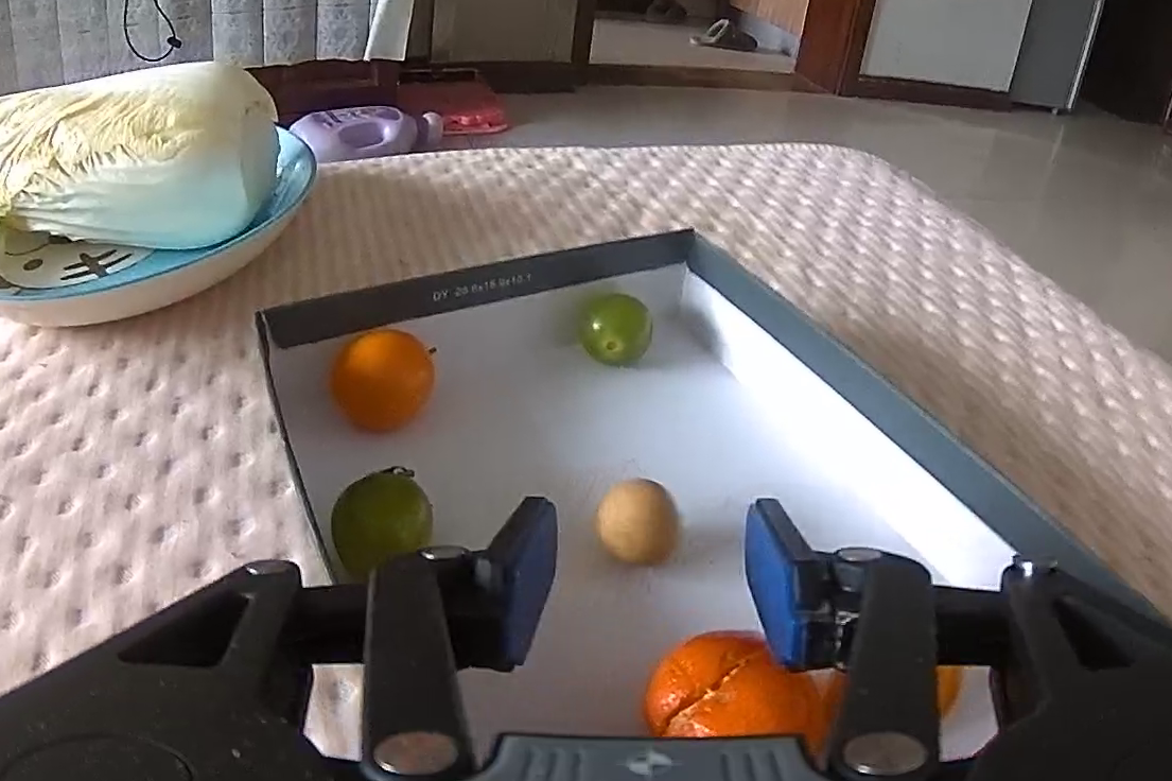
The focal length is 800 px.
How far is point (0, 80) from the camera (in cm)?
115.9
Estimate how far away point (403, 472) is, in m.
0.21
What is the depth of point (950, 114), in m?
2.69
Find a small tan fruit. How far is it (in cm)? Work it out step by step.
Location: (633, 517)
Edges: (637, 479), (637, 565)
Span in the image = 565 - 479 = 86 px
Actual span: about 2.4 cm
Depth = focal length * actual span / span in the image = 800 * 2.4 / 86 = 22.3 cm
